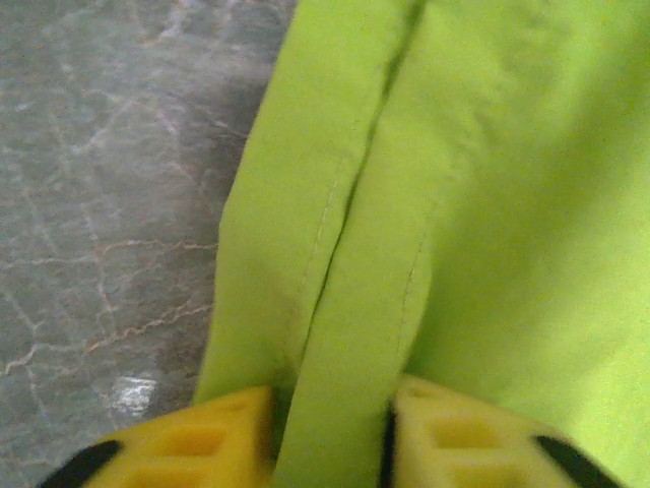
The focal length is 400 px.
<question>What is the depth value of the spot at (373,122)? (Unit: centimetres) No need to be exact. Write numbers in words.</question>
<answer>Eight centimetres.</answer>
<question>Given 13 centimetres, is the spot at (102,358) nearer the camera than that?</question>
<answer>Yep.</answer>
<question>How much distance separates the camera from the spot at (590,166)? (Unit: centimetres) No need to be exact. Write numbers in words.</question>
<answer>Nine centimetres.</answer>
